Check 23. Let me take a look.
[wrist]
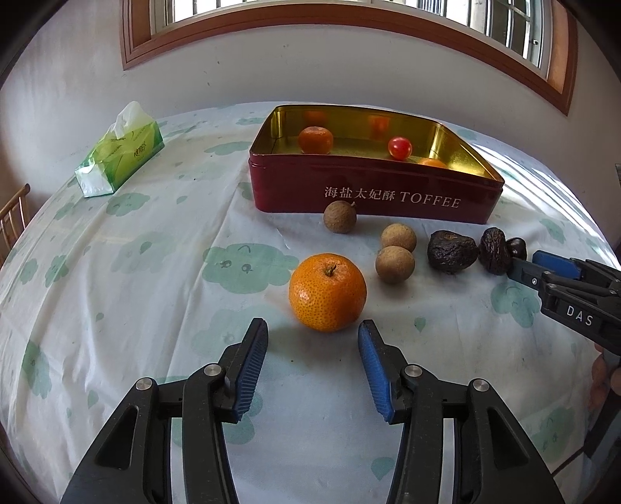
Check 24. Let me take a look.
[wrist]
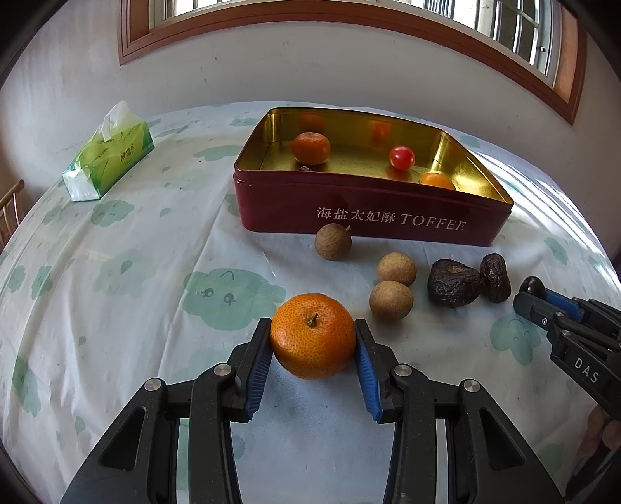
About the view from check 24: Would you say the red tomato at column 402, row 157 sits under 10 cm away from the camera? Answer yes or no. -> No
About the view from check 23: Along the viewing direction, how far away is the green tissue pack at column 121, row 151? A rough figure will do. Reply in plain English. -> It's 22 cm away.
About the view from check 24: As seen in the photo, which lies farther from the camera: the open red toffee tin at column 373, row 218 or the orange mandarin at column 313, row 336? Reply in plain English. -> the open red toffee tin
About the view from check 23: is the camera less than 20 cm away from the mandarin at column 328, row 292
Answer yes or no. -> Yes
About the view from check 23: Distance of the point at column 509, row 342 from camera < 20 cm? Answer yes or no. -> Yes
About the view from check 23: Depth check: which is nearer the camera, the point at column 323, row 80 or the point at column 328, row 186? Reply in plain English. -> The point at column 328, row 186 sits closer.
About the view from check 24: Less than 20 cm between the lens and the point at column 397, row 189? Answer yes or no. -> Yes
